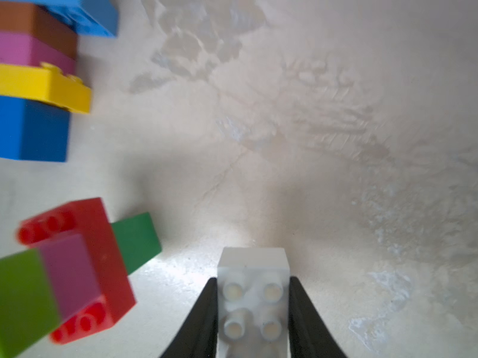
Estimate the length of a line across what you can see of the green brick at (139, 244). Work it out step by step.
Physical span ≈ 3.1 cm
Opposite edges: (130, 217), (145, 262)
Span in pixels = sqrt((145 - 130)^2 + (262 - 217)^2) = 47 px
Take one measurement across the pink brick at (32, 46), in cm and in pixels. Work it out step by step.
Physical span ≈ 1.8 cm
Opposite edges: (29, 65), (34, 37)
Span in pixels = sqrt((34 - 29)^2 + (65 - 37)^2) = 28 px
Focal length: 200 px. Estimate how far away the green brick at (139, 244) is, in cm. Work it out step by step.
Distance = focal length * physical span / span in pixels = 200 * 3.1 / 47 = 13.2 cm
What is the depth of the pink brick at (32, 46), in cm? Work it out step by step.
Distance = focal length * physical span / span in pixels = 200 * 1.8 / 28 = 12.9 cm
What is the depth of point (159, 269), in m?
0.159
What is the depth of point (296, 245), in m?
0.151
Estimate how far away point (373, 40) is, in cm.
14.5
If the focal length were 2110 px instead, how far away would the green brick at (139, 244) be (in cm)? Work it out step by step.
Distance = focal length * physical span / span in pixels = 2110 * 3.1 / 47 = 139.2 cm
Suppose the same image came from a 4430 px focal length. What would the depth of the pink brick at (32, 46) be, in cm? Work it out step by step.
Distance = focal length * physical span / span in pixels = 4430 * 1.8 / 28 = 284.8 cm
